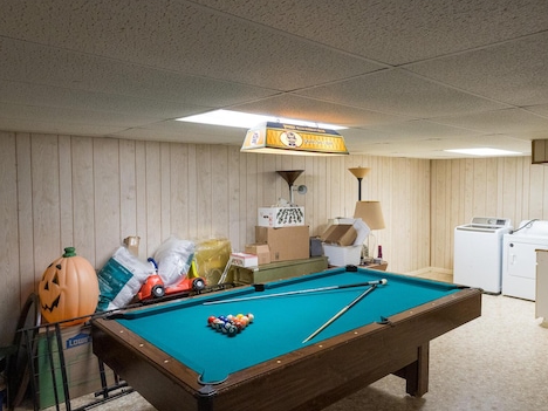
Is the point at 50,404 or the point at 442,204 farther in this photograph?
the point at 442,204

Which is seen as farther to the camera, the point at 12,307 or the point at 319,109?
the point at 12,307

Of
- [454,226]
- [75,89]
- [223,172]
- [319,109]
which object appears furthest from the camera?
[454,226]

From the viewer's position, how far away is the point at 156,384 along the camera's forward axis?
179 cm

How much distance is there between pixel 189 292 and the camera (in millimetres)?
3739

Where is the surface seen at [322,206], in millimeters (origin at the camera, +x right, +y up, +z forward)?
(613, -13, 5376)

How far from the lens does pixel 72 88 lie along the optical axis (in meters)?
1.81

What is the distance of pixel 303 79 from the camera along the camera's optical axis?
1.63m

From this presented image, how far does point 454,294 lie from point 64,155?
3.07m

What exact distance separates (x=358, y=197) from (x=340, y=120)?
320 centimetres

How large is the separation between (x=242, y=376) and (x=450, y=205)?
19.5 feet

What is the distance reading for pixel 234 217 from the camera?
176 inches

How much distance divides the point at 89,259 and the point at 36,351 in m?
0.80

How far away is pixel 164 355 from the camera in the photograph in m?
1.89

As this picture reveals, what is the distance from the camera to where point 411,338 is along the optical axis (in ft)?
7.63

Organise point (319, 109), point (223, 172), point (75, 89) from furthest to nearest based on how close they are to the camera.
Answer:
point (223, 172) → point (319, 109) → point (75, 89)

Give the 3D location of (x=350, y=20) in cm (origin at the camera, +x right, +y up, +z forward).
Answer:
(19, 46, 105)

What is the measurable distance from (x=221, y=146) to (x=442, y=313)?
2.66 metres

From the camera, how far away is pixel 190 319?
2.50 m

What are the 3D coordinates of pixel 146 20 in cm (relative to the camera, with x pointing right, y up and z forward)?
(-31, 45, 107)

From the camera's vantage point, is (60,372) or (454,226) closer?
(60,372)

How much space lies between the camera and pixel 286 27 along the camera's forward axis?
1.10m

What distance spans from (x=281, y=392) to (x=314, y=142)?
1.34 m
